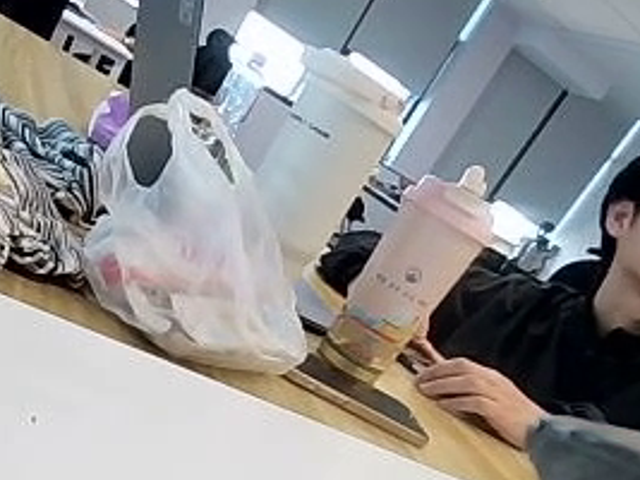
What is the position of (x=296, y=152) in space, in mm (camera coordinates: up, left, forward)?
(70, 21, 621)

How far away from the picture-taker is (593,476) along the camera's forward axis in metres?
0.08

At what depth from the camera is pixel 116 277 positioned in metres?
0.46

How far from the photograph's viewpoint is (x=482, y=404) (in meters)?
0.78

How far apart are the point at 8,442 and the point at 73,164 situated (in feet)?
1.32

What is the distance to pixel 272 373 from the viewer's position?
517mm

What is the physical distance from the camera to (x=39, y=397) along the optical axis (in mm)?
287

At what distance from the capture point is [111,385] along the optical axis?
336 millimetres

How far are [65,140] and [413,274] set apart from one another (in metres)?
0.34

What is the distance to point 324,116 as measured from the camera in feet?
2.01

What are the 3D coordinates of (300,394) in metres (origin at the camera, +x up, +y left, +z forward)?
(-0.114, 0.013, 0.533)

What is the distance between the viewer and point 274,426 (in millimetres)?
404

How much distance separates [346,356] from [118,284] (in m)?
0.27

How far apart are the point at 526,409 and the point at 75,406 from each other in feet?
2.00

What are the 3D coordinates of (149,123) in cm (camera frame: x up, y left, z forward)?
(8.0, 11.7, 50.7)

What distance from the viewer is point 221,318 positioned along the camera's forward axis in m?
0.48
